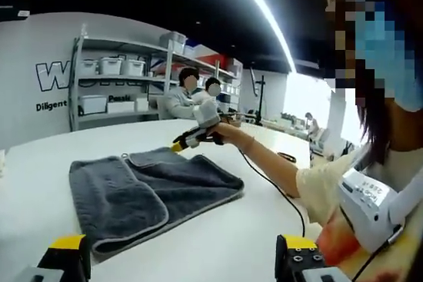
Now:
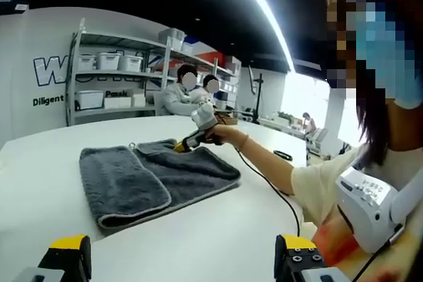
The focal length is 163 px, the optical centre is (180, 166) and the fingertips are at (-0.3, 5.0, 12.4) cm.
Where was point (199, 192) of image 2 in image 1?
[199, 205]
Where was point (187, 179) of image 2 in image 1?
[185, 190]
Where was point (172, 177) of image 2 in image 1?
[169, 189]
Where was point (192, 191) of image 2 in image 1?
[192, 205]
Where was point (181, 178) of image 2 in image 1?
[179, 190]
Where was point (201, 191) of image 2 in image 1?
[201, 204]
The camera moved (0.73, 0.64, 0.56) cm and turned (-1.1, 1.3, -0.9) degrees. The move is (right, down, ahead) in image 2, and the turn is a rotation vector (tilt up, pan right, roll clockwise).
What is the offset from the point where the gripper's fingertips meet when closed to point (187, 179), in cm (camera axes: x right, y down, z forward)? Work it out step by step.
Match in image 1: (185, 190)
Lens distortion: small
With the camera's turn undone = (185, 190) rotated by (1.1, -1.3, 0.9) degrees = (181, 187)
Disparity in y = 187 - 179 = 8 px, too small to triangulate
Estimated depth: about 38.6 cm
Right of the camera: about 1.5 cm
Down from the camera: about 3.2 cm
From the fingertips = (right, down, depth) - fingertips = (1.5, 3.2, 38.6) - (-0.3, 5.0, 12.4) = (1.8, -1.8, 26.2) cm
Between the fingers? no
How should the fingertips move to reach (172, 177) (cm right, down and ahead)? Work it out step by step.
Match in image 1: (169, 189)
Lens distortion: small
With the camera's turn undone = (169, 189) rotated by (1.1, -1.3, 0.9) degrees = (165, 186)
Disparity in y = 186 - 177 = 9 px, too small to triangulate
Estimated depth: about 38.8 cm
Right of the camera = (x - centre x) * depth / focal length = (172 - 180) * 38.8 / 163 = -1.9 cm
Down from the camera = (y - centre y) * depth / focal length = (177 - 166) * 38.8 / 163 = 2.6 cm
From the fingertips = (right, down, depth) - fingertips = (-1.9, 2.6, 38.8) - (-0.3, 5.0, 12.4) = (-1.6, -2.4, 26.4) cm
Between the fingers? no
